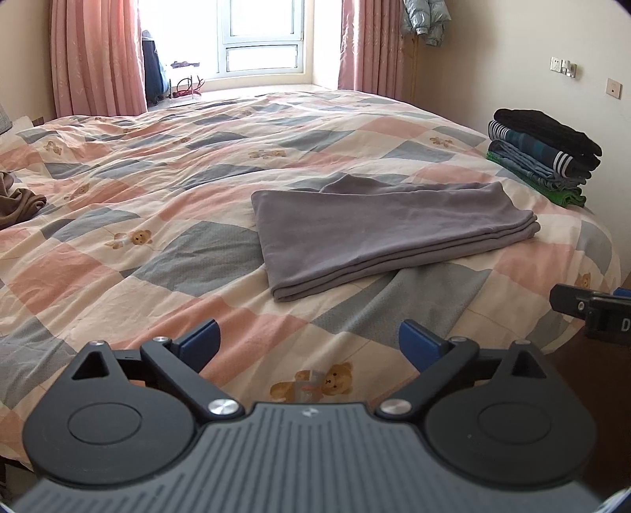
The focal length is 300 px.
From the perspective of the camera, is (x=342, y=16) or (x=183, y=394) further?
(x=342, y=16)

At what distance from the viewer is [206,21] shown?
6.343 feet

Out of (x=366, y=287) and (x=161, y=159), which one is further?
(x=161, y=159)

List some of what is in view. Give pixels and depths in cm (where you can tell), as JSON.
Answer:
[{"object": "grey garment", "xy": [379, 233], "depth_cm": 35.5}, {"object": "brown garment", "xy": [20, 201]}, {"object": "checked quilt", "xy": [158, 166], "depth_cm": 60.9}]

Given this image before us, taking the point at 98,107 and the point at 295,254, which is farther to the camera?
the point at 98,107

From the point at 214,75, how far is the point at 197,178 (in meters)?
2.404

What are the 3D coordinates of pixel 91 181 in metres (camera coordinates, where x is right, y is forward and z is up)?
(-0.521, 0.538, 0.165)

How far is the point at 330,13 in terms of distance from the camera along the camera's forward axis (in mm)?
1813

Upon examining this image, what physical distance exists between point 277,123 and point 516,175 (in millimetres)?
726

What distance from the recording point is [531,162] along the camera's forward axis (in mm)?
538

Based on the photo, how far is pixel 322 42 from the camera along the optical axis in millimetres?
2140

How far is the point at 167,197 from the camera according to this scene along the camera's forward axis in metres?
0.478

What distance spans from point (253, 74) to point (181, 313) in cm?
277.3

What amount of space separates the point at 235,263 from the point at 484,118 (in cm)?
202.9

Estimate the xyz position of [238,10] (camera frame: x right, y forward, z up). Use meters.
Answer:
(-0.670, 1.965, 2.222)

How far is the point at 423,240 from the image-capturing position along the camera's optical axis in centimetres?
31.9

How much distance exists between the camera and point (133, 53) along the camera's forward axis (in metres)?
1.301

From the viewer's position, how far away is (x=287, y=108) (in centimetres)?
107.5
